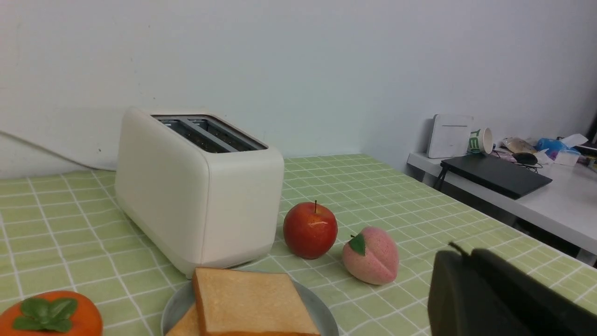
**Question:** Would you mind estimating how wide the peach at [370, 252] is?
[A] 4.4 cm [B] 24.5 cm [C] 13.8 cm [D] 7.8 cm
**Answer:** D

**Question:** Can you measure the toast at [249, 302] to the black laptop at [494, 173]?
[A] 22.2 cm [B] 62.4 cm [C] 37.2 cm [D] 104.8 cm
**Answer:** D

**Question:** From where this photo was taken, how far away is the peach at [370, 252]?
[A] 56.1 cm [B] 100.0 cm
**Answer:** A

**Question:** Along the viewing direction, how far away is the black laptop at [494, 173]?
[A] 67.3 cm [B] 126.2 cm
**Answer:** B

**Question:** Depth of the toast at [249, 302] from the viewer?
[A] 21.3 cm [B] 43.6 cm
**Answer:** B

